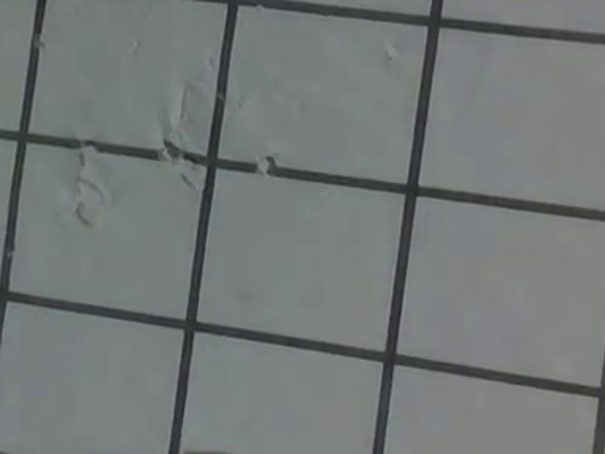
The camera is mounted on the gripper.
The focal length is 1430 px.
- measured distance the surface at x=504, y=347 to the surface at x=273, y=134: 7 cm
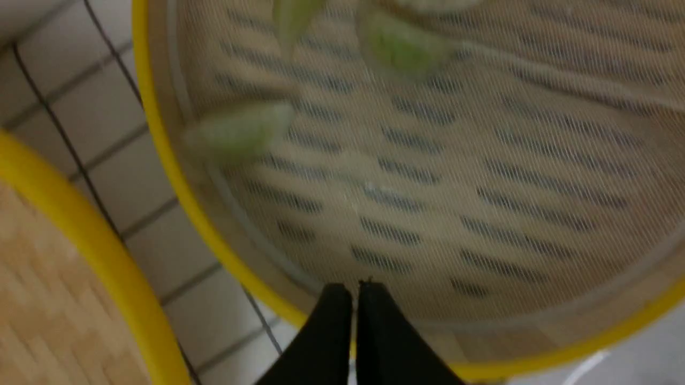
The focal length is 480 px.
- measured distance the green dumpling at x=241, y=131 to the surface at x=554, y=356: 15 cm
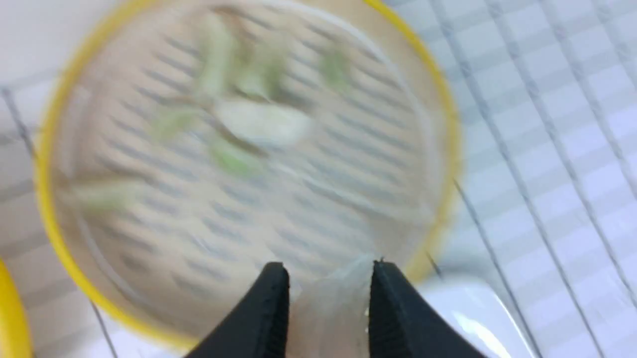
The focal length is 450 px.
- measured distance the surface at x=485, y=332 to the surface at x=339, y=142: 18 cm
